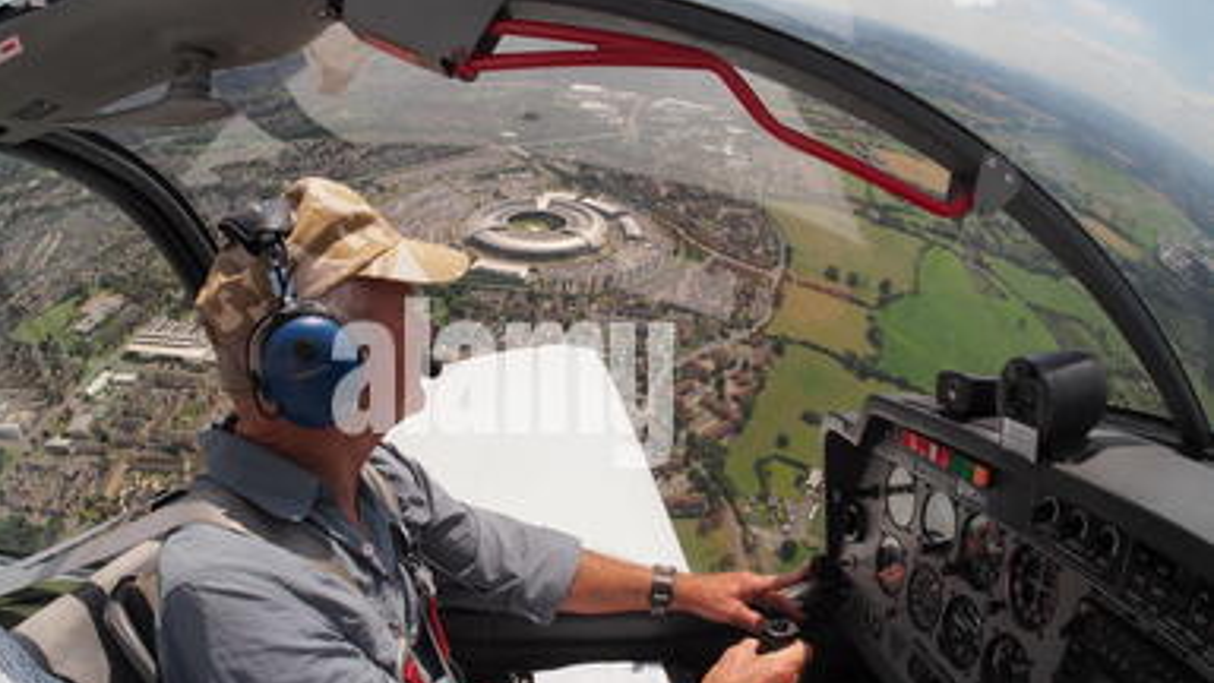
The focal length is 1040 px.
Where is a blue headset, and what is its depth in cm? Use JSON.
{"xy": [292, 330], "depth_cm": 99.2}
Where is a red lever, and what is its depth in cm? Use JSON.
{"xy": [687, 58], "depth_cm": 111.7}
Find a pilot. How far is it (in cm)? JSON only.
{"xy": [368, 577], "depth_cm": 110.9}
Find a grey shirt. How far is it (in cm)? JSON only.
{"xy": [343, 659], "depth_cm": 96.0}
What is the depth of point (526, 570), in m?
1.460
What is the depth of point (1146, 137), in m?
1.290
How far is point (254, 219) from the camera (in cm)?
101.4
